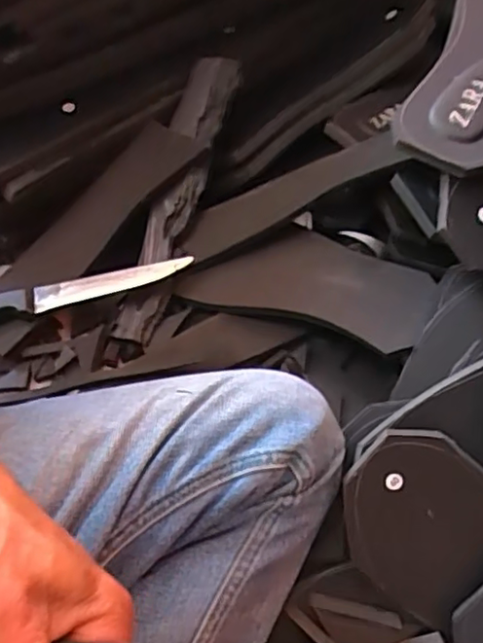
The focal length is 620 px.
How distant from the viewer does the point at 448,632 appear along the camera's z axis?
0.38 m

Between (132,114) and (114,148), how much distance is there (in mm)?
39

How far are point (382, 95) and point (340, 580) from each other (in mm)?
415

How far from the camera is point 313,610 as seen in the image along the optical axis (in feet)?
1.31

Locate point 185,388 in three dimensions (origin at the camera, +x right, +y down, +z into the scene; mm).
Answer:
(-36, 44, 400)

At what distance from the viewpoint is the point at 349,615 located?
1.298 feet

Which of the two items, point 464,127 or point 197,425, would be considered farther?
point 464,127

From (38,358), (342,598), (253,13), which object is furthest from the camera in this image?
(253,13)

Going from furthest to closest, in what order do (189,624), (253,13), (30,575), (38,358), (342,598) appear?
1. (253,13)
2. (38,358)
3. (342,598)
4. (189,624)
5. (30,575)

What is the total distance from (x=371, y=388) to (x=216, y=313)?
148mm

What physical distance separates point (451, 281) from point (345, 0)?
0.32 m

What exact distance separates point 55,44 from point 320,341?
315mm

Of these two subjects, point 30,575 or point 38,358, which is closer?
point 30,575

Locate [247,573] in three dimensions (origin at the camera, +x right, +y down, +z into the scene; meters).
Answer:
(0.004, 0.153, 0.358)

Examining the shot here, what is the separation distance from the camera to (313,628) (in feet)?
1.29

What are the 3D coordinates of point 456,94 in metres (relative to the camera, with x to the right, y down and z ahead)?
(0.145, -0.150, 0.445)

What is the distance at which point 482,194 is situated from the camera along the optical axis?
16.80 inches

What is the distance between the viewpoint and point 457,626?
0.37m

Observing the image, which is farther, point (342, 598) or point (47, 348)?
point (47, 348)

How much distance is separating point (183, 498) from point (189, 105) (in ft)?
1.22

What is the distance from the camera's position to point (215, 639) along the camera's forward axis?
1.154 ft

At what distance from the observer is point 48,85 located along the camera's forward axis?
0.55m

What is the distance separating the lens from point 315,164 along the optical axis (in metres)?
0.55
